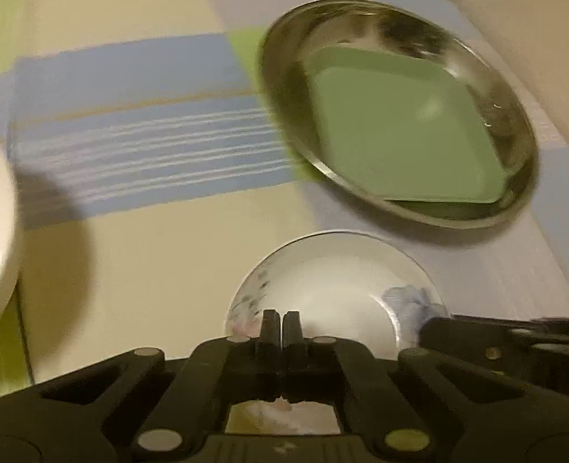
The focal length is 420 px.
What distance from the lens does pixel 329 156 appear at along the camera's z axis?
260mm

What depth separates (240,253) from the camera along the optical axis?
222 millimetres

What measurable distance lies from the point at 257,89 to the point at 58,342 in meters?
0.203

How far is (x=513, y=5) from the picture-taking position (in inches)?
14.12

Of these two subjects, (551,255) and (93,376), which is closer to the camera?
(93,376)

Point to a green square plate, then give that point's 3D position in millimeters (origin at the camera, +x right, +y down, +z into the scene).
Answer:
[400, 130], at (83, -72, 288)

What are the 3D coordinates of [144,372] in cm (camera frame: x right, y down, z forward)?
(-3.0, 3.0, 8.4)

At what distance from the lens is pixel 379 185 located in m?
0.258

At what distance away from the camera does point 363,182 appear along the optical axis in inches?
10.11

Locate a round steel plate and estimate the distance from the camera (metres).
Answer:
(515, 174), 0.265 metres

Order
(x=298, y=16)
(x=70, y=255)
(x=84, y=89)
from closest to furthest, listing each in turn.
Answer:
(x=70, y=255), (x=84, y=89), (x=298, y=16)

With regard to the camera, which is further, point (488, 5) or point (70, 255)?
point (488, 5)

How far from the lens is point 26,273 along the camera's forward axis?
0.190m

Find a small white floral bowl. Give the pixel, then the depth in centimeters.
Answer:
[334,280], 19.0 centimeters

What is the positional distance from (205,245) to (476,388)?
6.52 inches

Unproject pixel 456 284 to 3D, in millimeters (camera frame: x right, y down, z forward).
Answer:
(104, 32, 241)

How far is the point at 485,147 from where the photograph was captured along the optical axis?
0.288 metres

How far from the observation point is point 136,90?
10.18 inches

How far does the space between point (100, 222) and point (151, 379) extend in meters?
0.149
